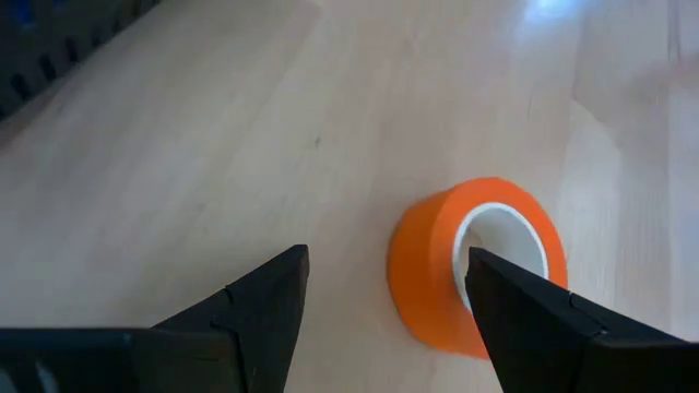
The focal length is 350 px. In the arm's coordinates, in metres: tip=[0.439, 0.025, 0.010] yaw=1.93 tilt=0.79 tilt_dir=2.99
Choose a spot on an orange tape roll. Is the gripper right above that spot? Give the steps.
Orange tape roll: at (437, 274)
Where the gripper would land: (363, 267)
Error right in the image ≈ 0.013 m
Error up in the image ≈ -0.004 m
Image right, in the arm's axes = (cos(yaw), sin(yaw)) = (cos(1.93), sin(1.93)) = (-0.352, 0.936)
Image up, in the arm's axes = (-sin(yaw), cos(yaw)) = (-0.936, -0.352)
Move = error right × image right + error up × image up = 0.013 × (-0.352, 0.936) + (-0.004) × (-0.936, -0.352) = (-0.001, 0.014) m
Target = tip + move = (0.439, 0.025) + (-0.001, 0.014) = (0.438, 0.039) m
Length of the move = √((-0.001)² + 0.014²) = 0.014 m
Lined up (within 0.02 m)? 0.014 < 0.02, so yes
